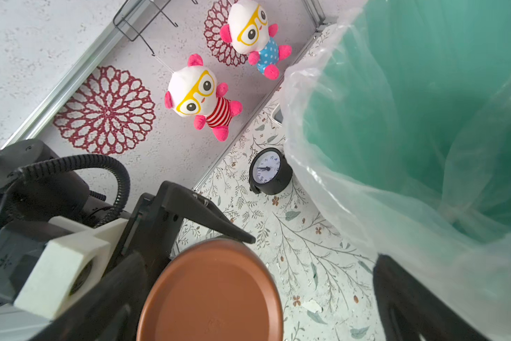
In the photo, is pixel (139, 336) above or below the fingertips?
below
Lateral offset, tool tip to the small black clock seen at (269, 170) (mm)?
17 right
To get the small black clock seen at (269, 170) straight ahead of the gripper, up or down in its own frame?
down
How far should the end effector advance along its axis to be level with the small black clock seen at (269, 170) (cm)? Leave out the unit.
34.3
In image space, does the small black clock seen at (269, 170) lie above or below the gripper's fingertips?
above
